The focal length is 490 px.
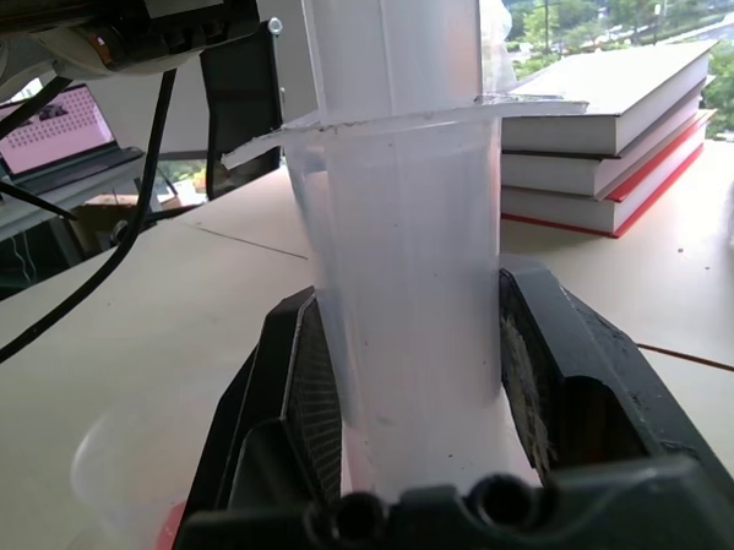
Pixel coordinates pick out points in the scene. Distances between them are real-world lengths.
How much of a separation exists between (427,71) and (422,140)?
10 mm

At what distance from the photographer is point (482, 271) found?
84 millimetres

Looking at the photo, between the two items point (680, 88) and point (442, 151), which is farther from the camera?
point (680, 88)

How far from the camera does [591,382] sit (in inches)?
2.45

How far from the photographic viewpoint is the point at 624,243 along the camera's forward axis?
40.1 centimetres

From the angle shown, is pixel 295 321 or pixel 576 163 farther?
pixel 576 163

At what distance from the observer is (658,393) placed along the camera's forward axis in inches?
2.49

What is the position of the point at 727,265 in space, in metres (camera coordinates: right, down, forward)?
(0.262, -0.007, 0.354)

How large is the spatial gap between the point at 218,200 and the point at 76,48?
54.2cm

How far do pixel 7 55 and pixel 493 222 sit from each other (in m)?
0.168

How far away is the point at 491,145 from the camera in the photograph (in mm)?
80

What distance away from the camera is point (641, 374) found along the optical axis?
0.211 feet

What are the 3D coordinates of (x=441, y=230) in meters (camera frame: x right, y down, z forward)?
(0.012, -0.007, 0.079)

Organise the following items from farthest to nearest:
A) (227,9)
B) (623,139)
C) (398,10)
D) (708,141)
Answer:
1. (708,141)
2. (623,139)
3. (227,9)
4. (398,10)

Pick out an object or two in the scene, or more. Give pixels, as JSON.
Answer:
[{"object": "clear barrel", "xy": [401, 223]}]

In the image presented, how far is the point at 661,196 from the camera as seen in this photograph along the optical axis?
18.26 inches

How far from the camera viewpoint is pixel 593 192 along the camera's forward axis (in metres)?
0.392
